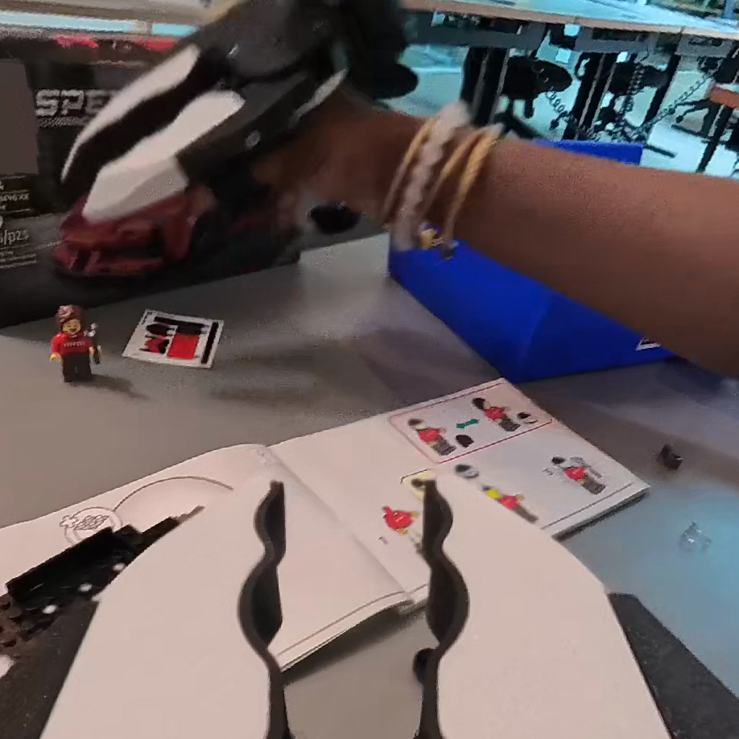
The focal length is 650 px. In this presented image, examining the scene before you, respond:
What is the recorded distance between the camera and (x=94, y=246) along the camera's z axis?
435mm

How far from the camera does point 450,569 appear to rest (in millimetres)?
95

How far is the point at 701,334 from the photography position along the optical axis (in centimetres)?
33.5

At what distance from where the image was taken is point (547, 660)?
7.6cm

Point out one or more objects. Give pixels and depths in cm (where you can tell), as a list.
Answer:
- dark toy-set box [18, 172]
- black brick assembly [51, 590]: 24.3 cm
- open instruction booklet [336, 531]: 30.2 cm
- sticker sheet [174, 337]: 44.1 cm

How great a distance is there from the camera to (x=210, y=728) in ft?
0.22

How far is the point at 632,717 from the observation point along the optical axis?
0.222ft

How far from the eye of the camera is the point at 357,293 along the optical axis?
1.827ft
